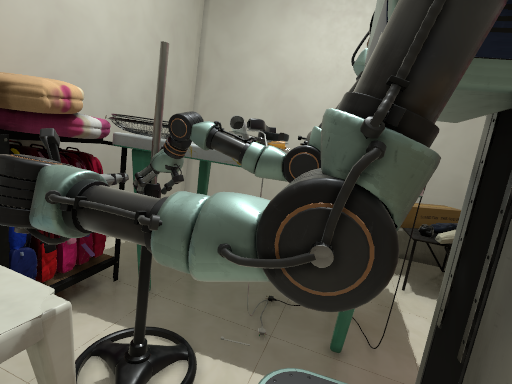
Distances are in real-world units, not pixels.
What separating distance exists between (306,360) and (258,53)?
7.821 ft

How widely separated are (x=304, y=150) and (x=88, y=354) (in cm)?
96.5

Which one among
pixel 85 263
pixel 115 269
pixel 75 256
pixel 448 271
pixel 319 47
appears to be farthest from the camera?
pixel 319 47

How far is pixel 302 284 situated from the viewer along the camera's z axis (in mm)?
197

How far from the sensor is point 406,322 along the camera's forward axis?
1.47 meters

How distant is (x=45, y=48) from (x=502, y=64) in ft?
5.68

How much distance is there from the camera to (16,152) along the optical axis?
0.97 m

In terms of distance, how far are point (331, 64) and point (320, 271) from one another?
2559mm

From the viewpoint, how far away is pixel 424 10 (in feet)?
0.55

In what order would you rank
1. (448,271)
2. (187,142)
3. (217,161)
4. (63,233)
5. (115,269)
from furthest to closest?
(115,269) > (217,161) > (187,142) > (448,271) > (63,233)

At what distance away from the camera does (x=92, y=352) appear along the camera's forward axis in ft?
3.17

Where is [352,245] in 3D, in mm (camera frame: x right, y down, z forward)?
(61, 34, 182)

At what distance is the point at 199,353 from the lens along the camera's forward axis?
41.43 inches

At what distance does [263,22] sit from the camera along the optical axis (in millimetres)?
2518

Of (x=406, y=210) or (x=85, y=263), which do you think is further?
(x=85, y=263)

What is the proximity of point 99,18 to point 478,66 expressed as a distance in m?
1.92

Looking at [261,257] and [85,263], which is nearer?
[261,257]

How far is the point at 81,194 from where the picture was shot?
0.28 meters

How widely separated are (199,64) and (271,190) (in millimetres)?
1369

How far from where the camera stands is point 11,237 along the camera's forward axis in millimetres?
964

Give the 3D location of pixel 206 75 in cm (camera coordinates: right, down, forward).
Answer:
(-46.6, -109.7, 271.3)

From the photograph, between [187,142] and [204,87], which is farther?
[204,87]

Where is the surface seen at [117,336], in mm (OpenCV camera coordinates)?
(-506, 528, 1053)
